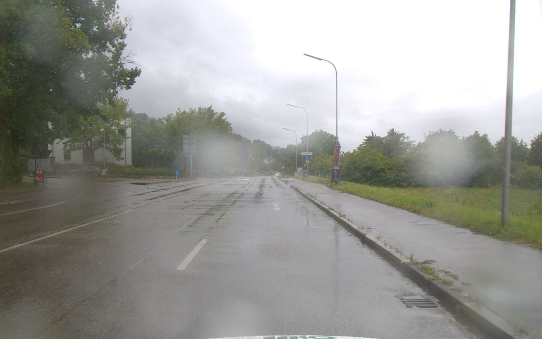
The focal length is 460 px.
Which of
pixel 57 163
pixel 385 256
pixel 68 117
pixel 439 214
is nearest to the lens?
pixel 385 256

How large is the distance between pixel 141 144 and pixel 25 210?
203 feet

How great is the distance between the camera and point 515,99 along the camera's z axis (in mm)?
9435

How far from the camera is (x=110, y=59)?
2914 centimetres

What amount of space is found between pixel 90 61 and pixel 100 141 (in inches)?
1593

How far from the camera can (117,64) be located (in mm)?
29163

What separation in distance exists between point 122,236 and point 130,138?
7159 cm

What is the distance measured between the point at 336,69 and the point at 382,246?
24.9 metres

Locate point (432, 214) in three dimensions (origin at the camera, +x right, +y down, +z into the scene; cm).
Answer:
(435, 126, 1263)

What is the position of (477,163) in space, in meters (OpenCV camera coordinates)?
(34.95, -0.54, 78.90)

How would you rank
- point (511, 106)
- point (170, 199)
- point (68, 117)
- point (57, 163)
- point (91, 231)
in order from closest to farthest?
point (511, 106) → point (91, 231) → point (170, 199) → point (68, 117) → point (57, 163)

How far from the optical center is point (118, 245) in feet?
29.2

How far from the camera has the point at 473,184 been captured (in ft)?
261

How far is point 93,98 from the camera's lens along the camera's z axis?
3181 centimetres

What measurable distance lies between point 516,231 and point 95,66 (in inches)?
1024

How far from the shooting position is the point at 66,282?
6098 millimetres

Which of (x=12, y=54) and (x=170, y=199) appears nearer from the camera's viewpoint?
(x=12, y=54)

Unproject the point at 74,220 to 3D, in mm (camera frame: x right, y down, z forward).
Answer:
(-5582, 1430, 12652)

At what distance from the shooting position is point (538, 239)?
7.99 m

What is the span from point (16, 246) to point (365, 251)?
658 cm

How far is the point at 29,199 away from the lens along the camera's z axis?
22407 mm

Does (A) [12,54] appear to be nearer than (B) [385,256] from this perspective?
No
